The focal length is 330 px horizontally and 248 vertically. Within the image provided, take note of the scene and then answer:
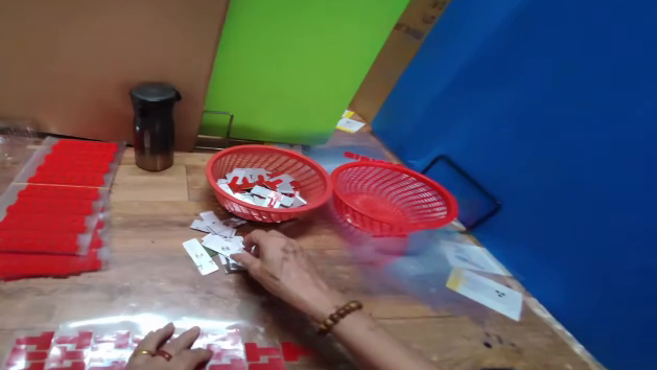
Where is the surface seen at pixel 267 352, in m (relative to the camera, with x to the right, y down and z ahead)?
(-0.063, 0.233, 0.366)

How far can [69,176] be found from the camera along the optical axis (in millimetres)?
426

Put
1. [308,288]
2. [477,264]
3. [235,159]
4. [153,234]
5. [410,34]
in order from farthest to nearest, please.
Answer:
[410,34] > [477,264] > [235,159] > [153,234] > [308,288]

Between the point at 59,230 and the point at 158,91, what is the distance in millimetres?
302

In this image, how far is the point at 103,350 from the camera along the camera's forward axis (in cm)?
29.0

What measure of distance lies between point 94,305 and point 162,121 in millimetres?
354

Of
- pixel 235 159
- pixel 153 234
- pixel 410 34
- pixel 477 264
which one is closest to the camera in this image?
pixel 153 234

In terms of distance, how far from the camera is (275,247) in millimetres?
372

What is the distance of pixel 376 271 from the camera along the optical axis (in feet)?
1.703

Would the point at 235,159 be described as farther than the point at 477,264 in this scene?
No

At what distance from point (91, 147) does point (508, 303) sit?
69.4cm

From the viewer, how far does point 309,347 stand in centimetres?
39.0

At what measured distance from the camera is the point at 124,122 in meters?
0.518

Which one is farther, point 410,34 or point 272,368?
point 410,34

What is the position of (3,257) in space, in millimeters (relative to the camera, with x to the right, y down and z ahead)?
(-384, 129, 299)

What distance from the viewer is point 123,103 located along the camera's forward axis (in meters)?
0.484

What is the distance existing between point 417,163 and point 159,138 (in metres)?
0.500

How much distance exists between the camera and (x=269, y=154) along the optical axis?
581 millimetres

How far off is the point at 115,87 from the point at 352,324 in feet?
1.723

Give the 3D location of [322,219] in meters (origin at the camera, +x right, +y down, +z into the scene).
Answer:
(-0.013, 0.071, 0.566)

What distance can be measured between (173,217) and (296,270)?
219 millimetres

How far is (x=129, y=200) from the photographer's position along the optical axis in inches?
17.69
